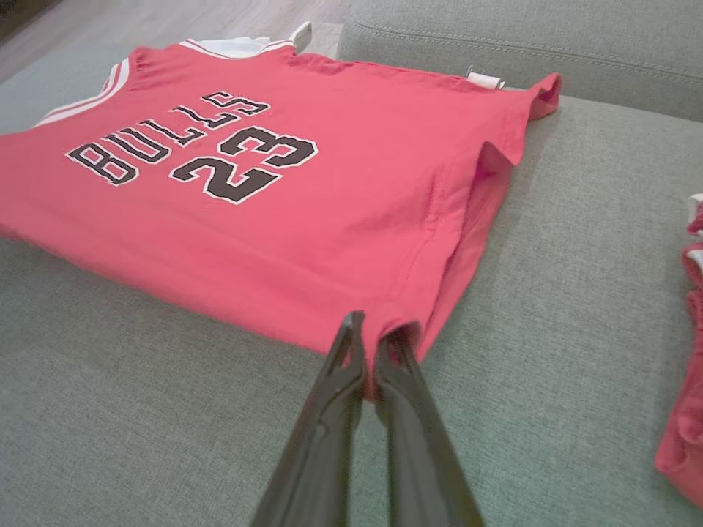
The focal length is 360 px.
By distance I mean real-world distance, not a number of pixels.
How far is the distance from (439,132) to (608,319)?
169mm

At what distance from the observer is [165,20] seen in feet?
4.481

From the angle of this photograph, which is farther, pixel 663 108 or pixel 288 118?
pixel 663 108

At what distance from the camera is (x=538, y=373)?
0.172m

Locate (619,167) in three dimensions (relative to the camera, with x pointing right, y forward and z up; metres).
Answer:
(0.183, 0.241, 0.066)

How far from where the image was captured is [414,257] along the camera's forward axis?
0.634 feet

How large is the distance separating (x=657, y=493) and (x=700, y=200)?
0.482 ft

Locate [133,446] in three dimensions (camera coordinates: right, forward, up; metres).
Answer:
(-0.119, 0.191, -0.100)

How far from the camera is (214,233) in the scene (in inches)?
8.27

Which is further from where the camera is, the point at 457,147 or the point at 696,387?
the point at 457,147

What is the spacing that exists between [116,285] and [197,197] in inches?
3.16

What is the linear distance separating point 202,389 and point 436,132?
23.2 cm

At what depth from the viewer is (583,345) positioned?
0.175 meters

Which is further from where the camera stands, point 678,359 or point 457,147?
point 457,147

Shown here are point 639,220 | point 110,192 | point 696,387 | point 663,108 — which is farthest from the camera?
point 663,108

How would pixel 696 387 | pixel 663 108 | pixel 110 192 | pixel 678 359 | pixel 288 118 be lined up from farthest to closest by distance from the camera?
pixel 663 108
pixel 288 118
pixel 110 192
pixel 678 359
pixel 696 387

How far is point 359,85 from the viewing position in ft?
1.092

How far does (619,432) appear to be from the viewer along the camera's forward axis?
15.3 centimetres

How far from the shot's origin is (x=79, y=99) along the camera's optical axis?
400 millimetres

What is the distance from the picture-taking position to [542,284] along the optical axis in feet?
0.644

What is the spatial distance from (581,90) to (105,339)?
49.6 cm

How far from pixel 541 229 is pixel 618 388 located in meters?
0.098

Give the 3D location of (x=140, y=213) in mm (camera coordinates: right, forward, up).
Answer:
(-130, 230, 31)
